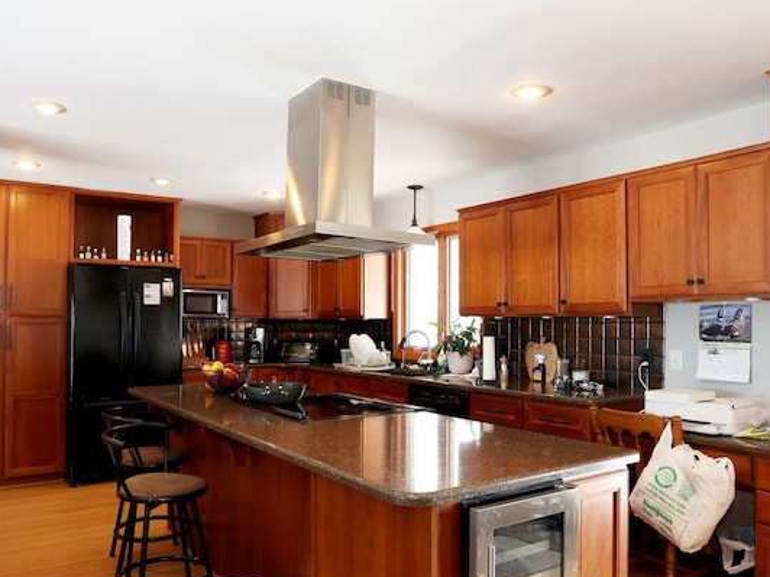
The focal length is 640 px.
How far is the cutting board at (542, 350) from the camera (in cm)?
432.0
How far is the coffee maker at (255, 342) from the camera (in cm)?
644.9
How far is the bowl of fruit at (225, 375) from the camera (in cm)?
350.0
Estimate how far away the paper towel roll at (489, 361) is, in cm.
448.4
